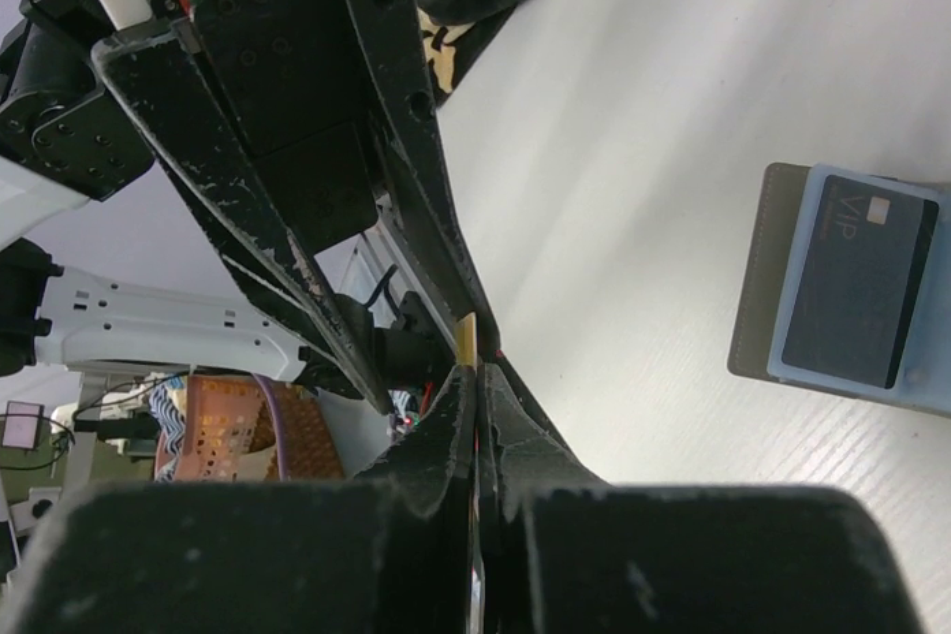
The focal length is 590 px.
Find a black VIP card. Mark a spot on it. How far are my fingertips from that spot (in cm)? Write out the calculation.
Where the fingertips would meet: pixel (475, 374), depth ≈ 15.0 cm
Black VIP card: pixel (873, 230), depth ≈ 25.7 cm
Ahead = object depth - fingertip depth = 25.7 - 15.0 = 10.7 cm
Right of the fingertips ≈ 17.4 cm
Down from the fingertips ≈ -5.1 cm
Total distance = √(ahead² + right² + down²) = √(10.7² + 17.4² + (-5.1)²) = 21.1 cm
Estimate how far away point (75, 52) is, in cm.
23.4
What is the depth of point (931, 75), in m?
0.278
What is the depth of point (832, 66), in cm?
31.8
